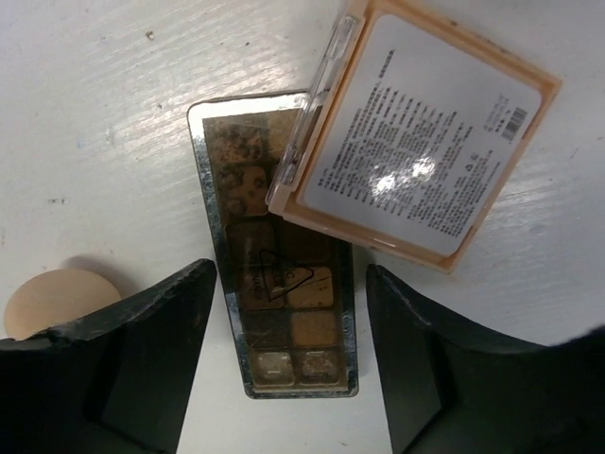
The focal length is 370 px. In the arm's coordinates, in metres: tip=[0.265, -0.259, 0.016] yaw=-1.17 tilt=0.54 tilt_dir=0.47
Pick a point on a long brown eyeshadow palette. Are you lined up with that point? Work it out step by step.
Long brown eyeshadow palette: pixel (286, 273)
Spot straight below the gripper: (287, 272)
Gap right in the image ≈ 0.000 m
Gap up in the image ≈ 0.000 m
Image right, in the arm's axes = (cos(yaw), sin(yaw)) = (cos(-1.17), sin(-1.17)) = (0.390, -0.921)
Image up, in the arm's axes = (-sin(yaw), cos(yaw)) = (0.921, 0.390)
Move = gap right × image right + gap up × image up = 0.000 × (0.390, -0.921) + 0.000 × (0.921, 0.390) = (0.000, 0.000) m
Target = tip + move = (0.265, -0.259) + (0.000, 0.000) = (0.265, -0.259) m
Length of the move = √(0.000² + 0.000²) = 0.000 m
Lined up (within 0.02 m)? 0.000 < 0.02, so yes
